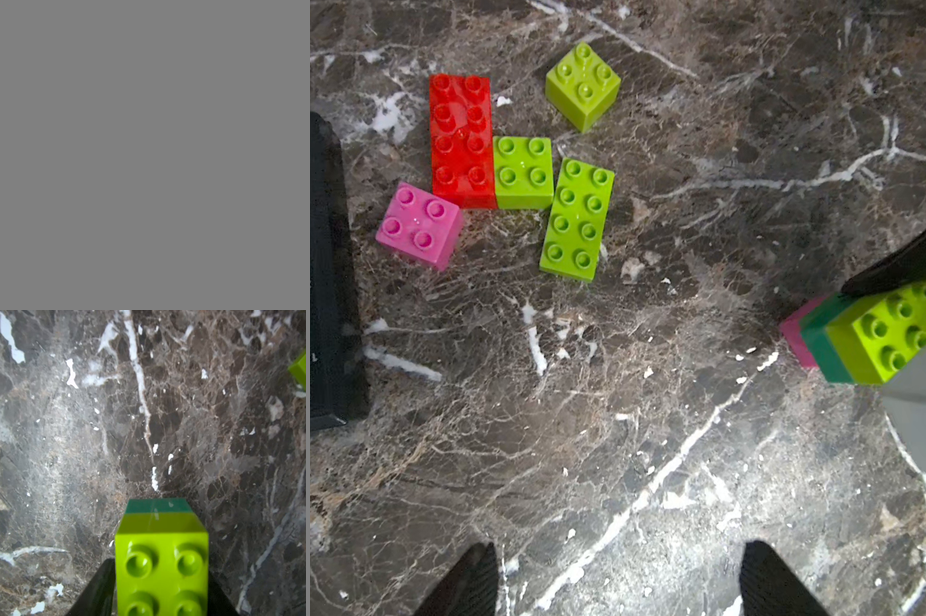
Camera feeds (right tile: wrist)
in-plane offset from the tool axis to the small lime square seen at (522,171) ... 0.049 meters to the left / 0.060 meters up
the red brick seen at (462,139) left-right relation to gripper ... Left
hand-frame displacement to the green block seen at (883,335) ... 0.123 meters to the right / 0.003 meters up / 0.100 meters forward
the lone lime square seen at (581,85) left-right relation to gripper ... Left
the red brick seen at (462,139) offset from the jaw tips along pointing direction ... 0.174 meters
